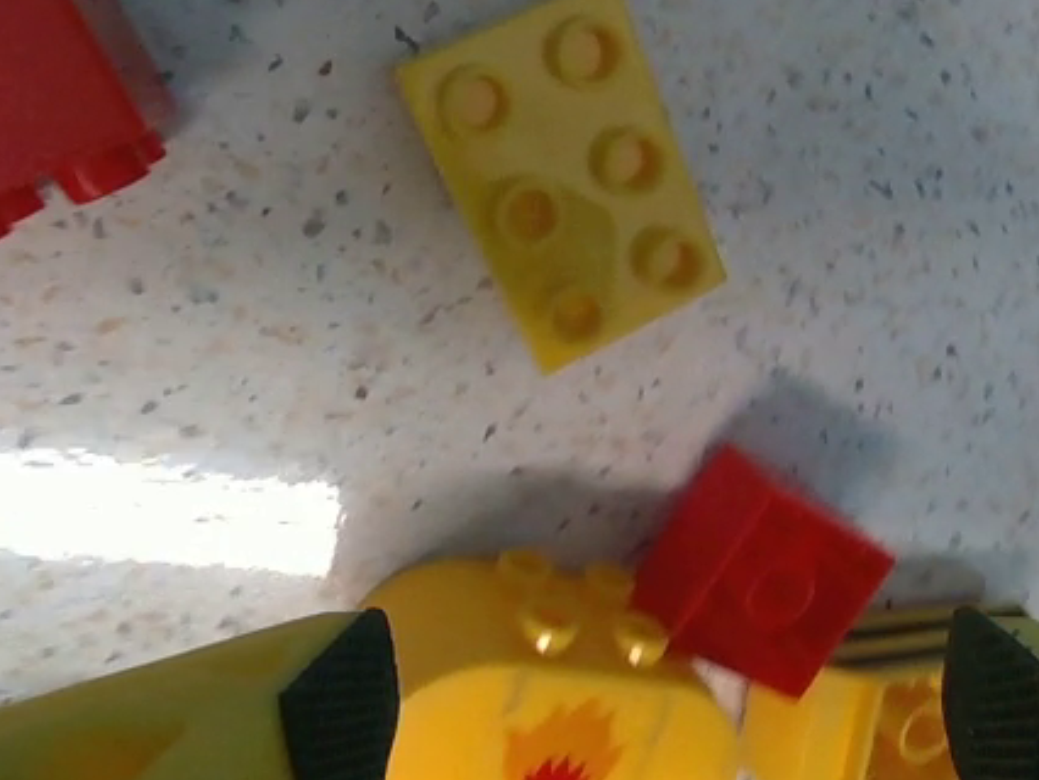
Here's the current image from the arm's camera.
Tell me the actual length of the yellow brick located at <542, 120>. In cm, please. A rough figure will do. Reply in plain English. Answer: Somewhere around 5 centimeters.
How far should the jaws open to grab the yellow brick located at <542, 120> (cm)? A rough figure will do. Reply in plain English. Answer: I'd estimate 3 centimeters.
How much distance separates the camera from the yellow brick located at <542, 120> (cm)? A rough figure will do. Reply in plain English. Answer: About 13 centimeters.
